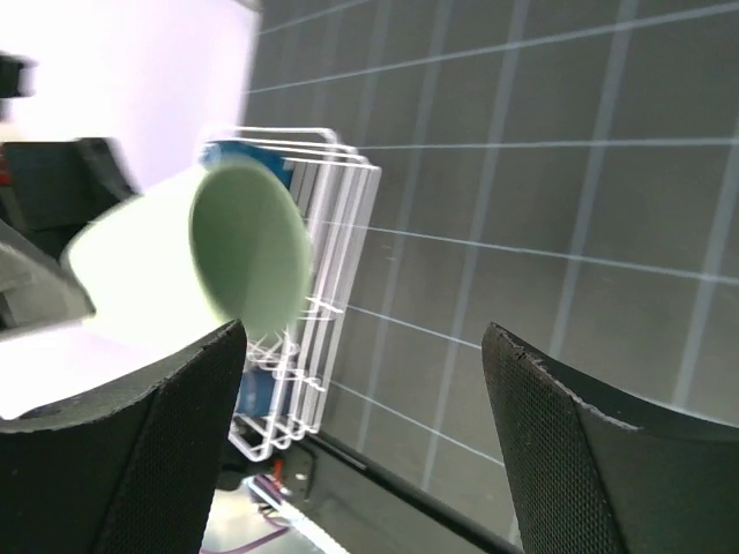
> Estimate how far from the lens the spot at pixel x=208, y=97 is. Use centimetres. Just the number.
84.8
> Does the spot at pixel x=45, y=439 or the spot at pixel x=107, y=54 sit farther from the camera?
spot at pixel x=107, y=54
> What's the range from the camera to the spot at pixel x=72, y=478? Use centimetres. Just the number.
6.3
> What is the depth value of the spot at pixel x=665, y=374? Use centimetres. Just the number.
37.0
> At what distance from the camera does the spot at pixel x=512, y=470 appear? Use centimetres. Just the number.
12.0
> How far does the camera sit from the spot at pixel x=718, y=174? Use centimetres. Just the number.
35.6
